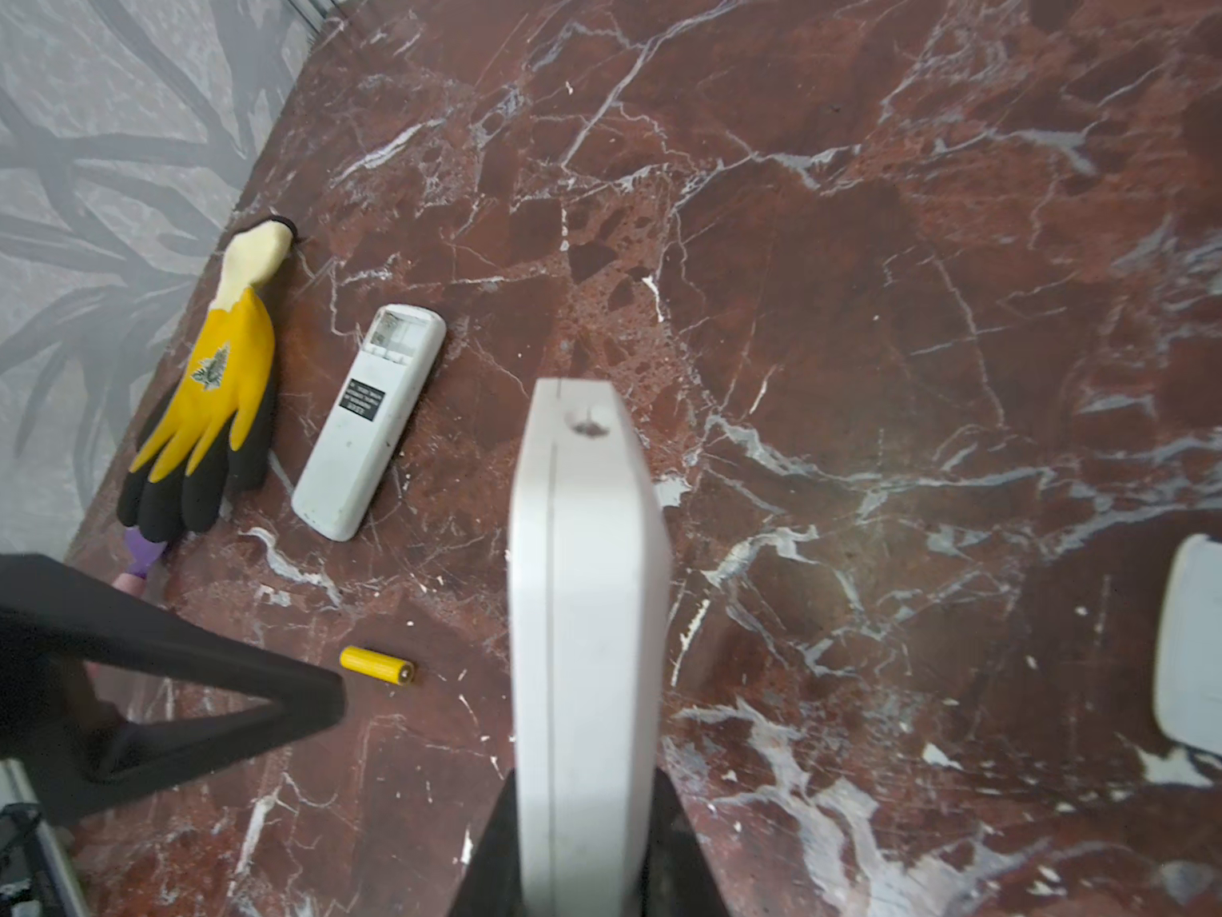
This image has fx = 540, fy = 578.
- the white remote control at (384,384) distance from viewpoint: 31.0 centimetres.
